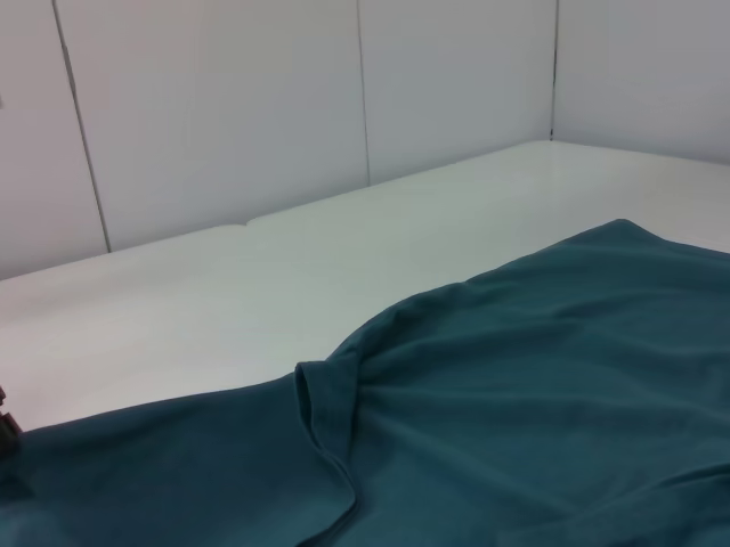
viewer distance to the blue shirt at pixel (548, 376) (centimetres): 47
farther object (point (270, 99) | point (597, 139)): point (597, 139)
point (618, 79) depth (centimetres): 109
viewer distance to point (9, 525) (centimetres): 37
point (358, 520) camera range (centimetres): 35
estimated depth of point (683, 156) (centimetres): 103
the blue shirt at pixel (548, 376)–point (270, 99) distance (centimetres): 58
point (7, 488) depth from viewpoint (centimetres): 39
